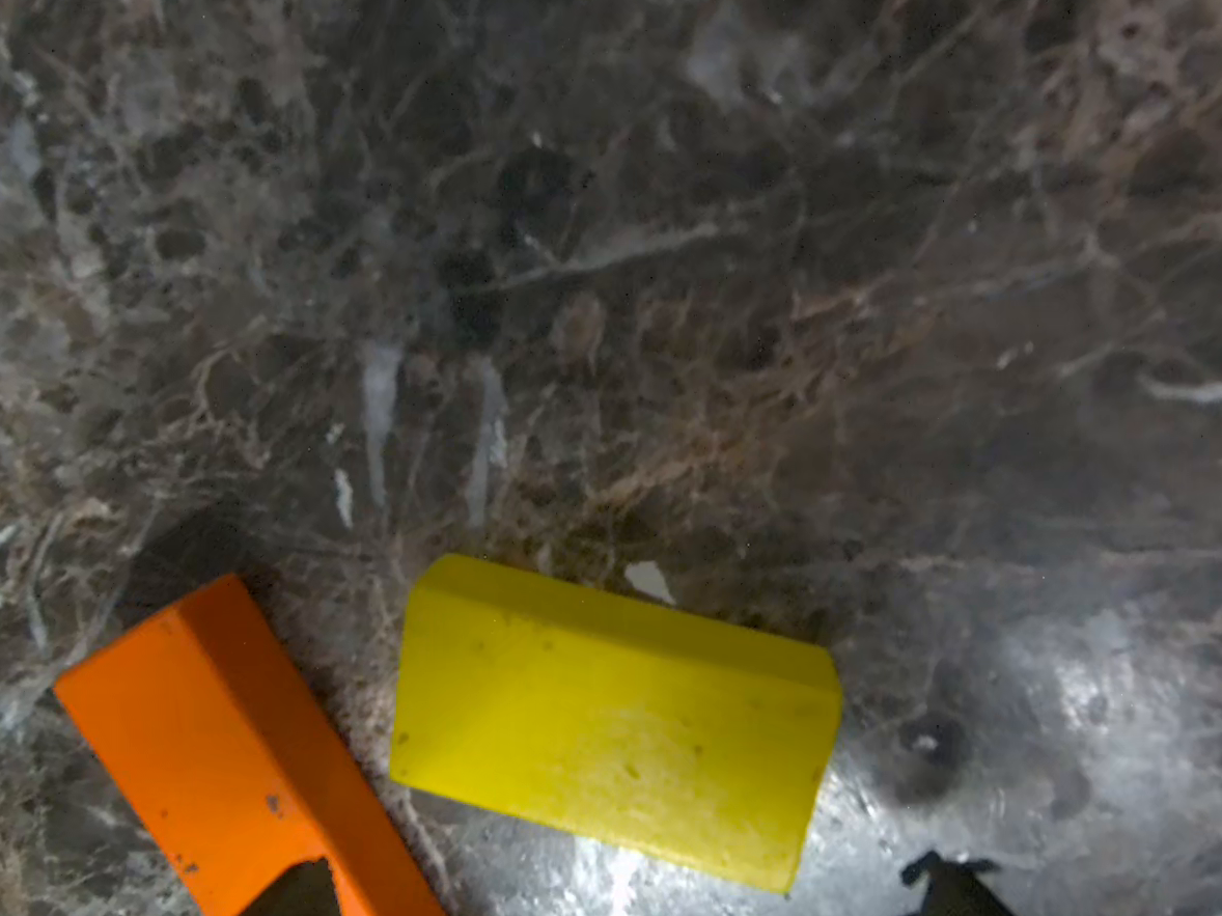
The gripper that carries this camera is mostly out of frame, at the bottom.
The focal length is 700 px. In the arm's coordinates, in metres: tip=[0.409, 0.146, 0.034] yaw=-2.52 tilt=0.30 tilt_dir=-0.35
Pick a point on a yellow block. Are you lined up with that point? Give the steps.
Yellow block: pixel (604, 716)
Going straight down, the gripper lands at: (630, 864)
Gap right in the picture ≈ -0.004 m
Gap up in the picture ≈ 0.022 m
Picture right, in the arm's axes = (cos(yaw), sin(yaw)) = (cos(-2.52), sin(-2.52)) = (-0.813, -0.582)
Picture up, in the arm's axes = (-sin(yaw), cos(yaw)) = (0.582, -0.813)
Move = gap right × picture right + gap up × picture up = -0.004 × (-0.813, -0.582) + 0.022 × (0.582, -0.813) = (0.016, -0.016) m
Goal = tip + move = (0.409, 0.146) + (0.016, -0.016) = (0.425, 0.130) m
Distance to move = √(0.016² + (-0.016)²) = 0.023 m
Lined up (within 0.02 m)? 0.023 ≥ 0.02, so no
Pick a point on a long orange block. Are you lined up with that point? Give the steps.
Long orange block: pixel (203, 724)
Going straight down, the gripper lands at: (630, 864)
Gap right in the picture ≈ -0.067 m
Gap up in the picture ≈ 0.015 m
Picture right, in the arm's axes = (cos(yaw), sin(yaw)) = (cos(-2.52), sin(-2.52)) = (-0.813, -0.582)
Picture up, in the arm's axes = (-sin(yaw), cos(yaw)) = (0.582, -0.813)
Move = gap right × picture right + gap up × picture up = -0.067 × (-0.813, -0.582) + 0.015 × (0.582, -0.813) = (0.063, 0.027) m
Goal = tip + move = (0.409, 0.146) + (0.063, 0.027) = (0.472, 0.173) m
Distance to move = √(0.063² + 0.027²) = 0.069 m
Lined up (within 0.02 m)? 0.069 ≥ 0.02, so no
